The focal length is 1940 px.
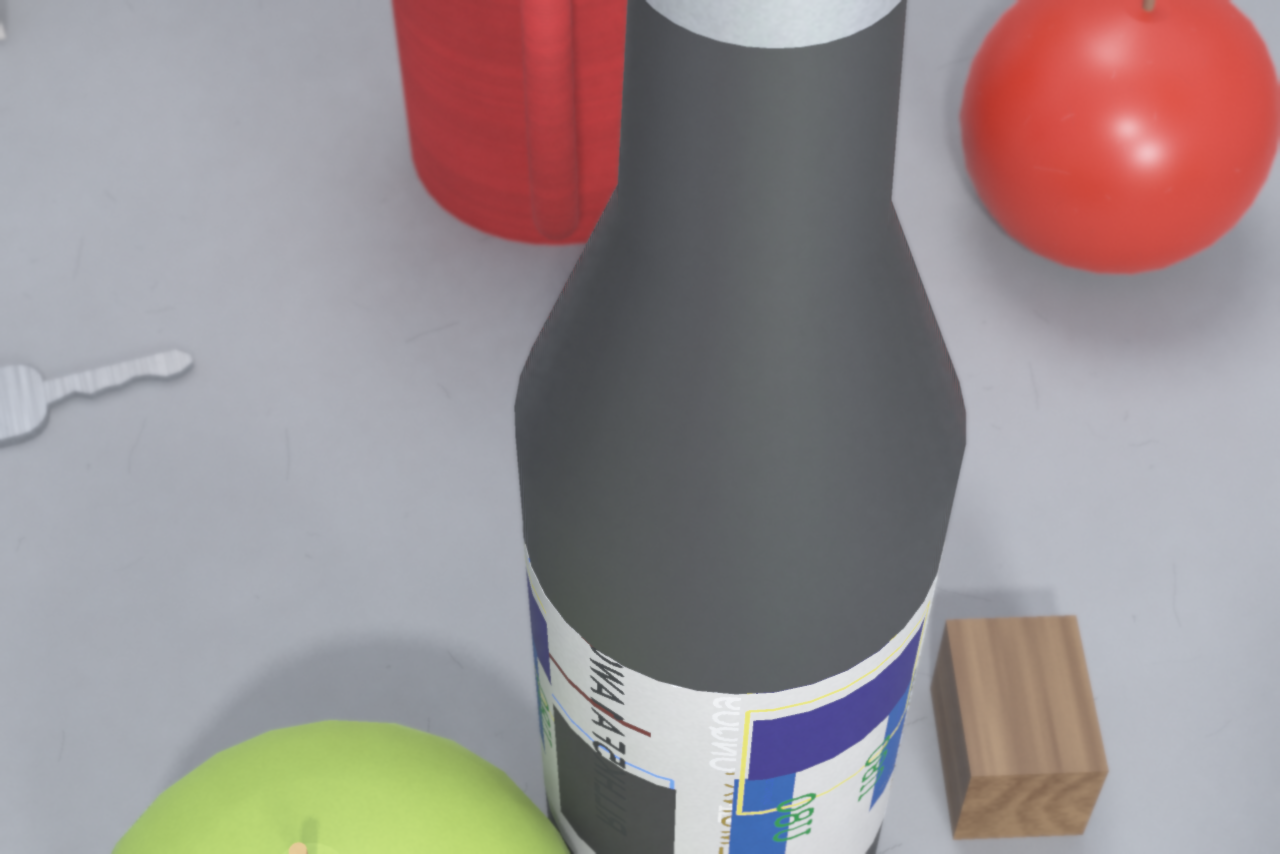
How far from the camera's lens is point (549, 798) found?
32.6 cm

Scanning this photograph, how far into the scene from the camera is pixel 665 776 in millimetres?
279

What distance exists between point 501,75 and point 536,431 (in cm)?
19.1

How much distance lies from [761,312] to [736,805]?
0.10 m

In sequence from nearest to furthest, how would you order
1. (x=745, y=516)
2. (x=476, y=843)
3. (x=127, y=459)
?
(x=745, y=516) → (x=476, y=843) → (x=127, y=459)

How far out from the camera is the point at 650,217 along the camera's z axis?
214 mm

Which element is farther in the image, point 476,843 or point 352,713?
point 352,713

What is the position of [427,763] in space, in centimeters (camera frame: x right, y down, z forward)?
(-3.3, 5.2, 30.2)

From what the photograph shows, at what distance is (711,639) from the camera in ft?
0.81

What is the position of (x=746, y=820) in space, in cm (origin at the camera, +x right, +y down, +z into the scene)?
(1.6, 5.8, 28.7)

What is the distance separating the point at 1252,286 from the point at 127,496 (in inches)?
10.28

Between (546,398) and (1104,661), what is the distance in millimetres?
189

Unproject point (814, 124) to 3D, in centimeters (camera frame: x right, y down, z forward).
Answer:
(1.8, -3.1, 19.7)

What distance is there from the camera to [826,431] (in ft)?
0.75

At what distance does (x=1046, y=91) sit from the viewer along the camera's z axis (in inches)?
16.33

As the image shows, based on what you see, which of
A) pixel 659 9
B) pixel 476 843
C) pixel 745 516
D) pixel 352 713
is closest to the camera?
pixel 659 9

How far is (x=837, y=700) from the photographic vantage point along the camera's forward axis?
0.871 feet

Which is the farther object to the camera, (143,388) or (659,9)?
(143,388)

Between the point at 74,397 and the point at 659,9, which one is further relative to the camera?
the point at 74,397

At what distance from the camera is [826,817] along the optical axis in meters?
0.29

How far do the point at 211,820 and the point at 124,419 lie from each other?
16.1 centimetres

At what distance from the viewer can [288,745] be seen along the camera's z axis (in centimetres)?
30.3

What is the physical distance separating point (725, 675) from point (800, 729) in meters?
0.02
